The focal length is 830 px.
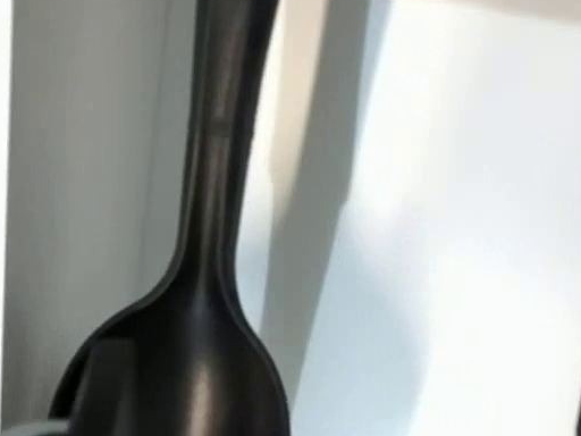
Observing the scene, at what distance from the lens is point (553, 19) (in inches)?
8.48

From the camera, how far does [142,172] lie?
245 millimetres

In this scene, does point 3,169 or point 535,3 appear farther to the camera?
point 535,3

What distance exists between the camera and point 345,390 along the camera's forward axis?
264 millimetres

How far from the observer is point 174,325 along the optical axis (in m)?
0.200

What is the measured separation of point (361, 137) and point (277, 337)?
0.070 metres

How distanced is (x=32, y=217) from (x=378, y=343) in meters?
0.118

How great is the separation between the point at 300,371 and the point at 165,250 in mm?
58

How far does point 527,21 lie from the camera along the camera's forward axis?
0.217 metres

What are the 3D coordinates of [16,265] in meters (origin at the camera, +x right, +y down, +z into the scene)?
(-0.062, 0.010, 0.182)

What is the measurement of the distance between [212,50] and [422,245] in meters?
0.094

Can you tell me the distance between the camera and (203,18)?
0.591ft

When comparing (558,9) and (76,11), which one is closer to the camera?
(76,11)

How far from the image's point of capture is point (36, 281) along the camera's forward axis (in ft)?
0.634

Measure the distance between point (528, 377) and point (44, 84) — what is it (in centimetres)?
16.0

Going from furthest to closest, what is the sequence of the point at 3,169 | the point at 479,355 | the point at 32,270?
the point at 479,355, the point at 32,270, the point at 3,169

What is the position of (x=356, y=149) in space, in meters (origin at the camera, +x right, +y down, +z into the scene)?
(0.018, -0.019, 0.237)

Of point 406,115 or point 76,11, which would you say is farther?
point 406,115

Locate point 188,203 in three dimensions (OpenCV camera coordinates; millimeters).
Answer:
(-24, -3, 196)

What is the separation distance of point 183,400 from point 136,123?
3.15 inches

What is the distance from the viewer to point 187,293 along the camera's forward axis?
200mm

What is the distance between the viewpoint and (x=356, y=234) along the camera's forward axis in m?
0.246

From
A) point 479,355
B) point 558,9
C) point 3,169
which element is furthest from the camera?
point 479,355
